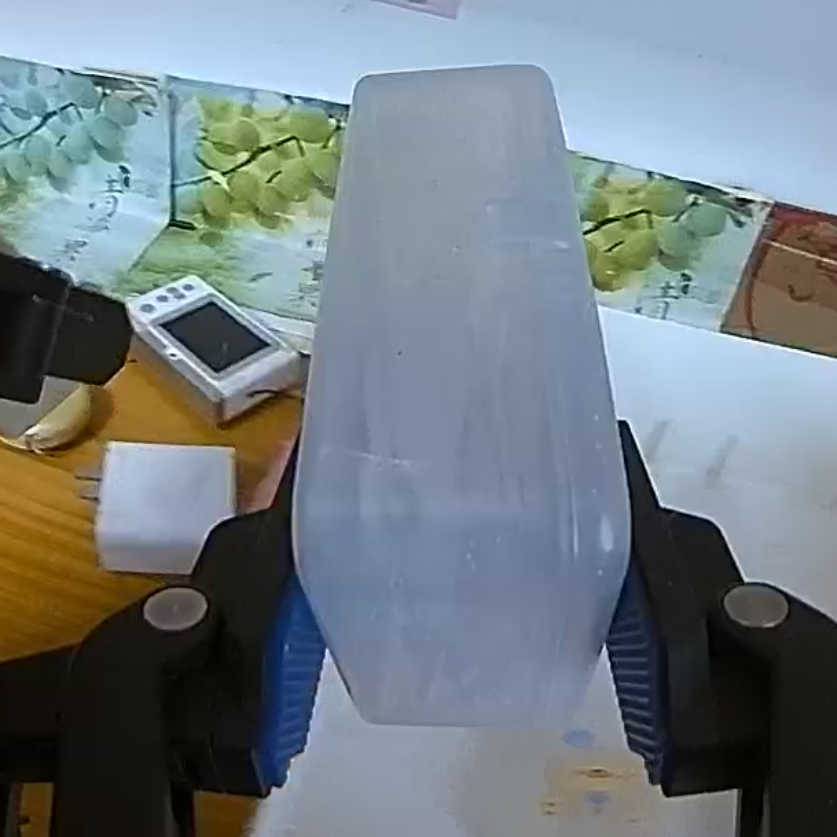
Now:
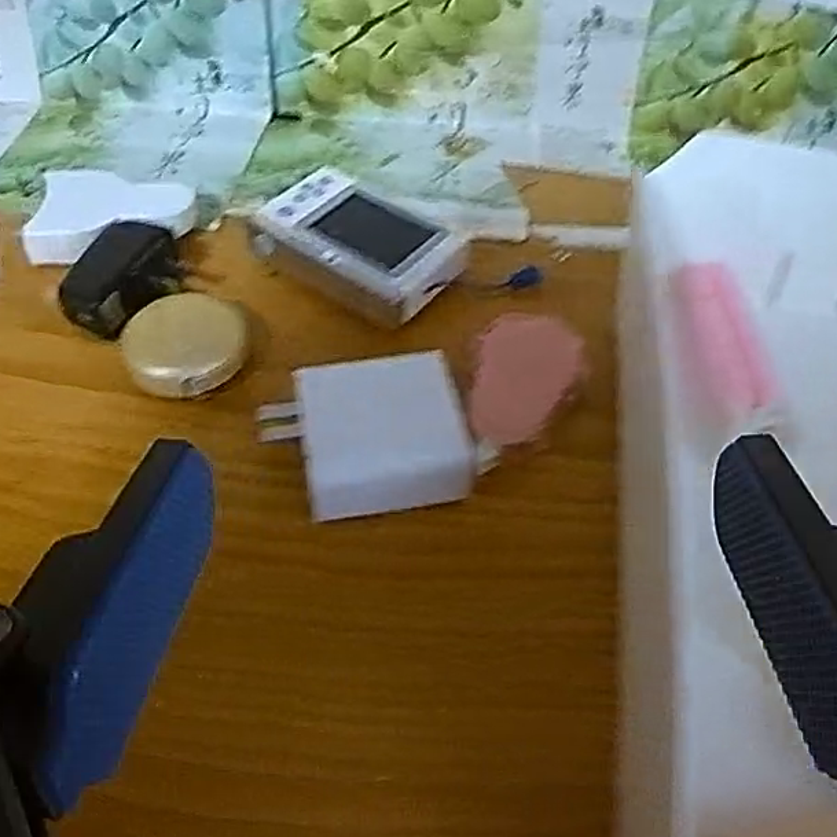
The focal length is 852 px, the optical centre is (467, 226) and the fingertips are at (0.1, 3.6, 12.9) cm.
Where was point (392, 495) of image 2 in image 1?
[166, 559]
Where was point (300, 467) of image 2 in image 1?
[92, 522]
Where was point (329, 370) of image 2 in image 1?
[133, 447]
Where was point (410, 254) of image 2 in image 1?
[238, 362]
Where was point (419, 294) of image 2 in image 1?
[240, 398]
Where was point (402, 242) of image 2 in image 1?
[237, 350]
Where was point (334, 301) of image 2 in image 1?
[172, 393]
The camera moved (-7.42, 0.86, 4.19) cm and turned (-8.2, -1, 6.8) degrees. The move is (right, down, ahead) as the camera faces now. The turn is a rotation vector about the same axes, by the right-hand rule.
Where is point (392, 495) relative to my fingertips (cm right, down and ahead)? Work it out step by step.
In image 1: (166, 559)
Lens distortion: too large to triangulate
Depth by eye ≈ 28.3 cm
Right of the camera ≈ -2.6 cm
Down from the camera ≈ 9.3 cm
Offset = (right, down, depth) - fingertips = (-2.6, 9.3, 28.3) - (0.1, 3.6, 12.9) = (-2.7, 5.7, 15.4) cm
Between the fingers? no
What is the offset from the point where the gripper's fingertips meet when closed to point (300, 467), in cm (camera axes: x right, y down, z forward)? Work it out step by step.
In image 1: (92, 522)
Lens distortion: too large to triangulate
Depth by eye ≈ 30.7 cm
Right of the camera ≈ -6.3 cm
Down from the camera ≈ 9.1 cm
Offset = (right, down, depth) - fingertips = (-6.3, 9.1, 30.7) - (0.1, 3.6, 12.9) = (-6.4, 5.5, 17.8) cm
Between the fingers? no
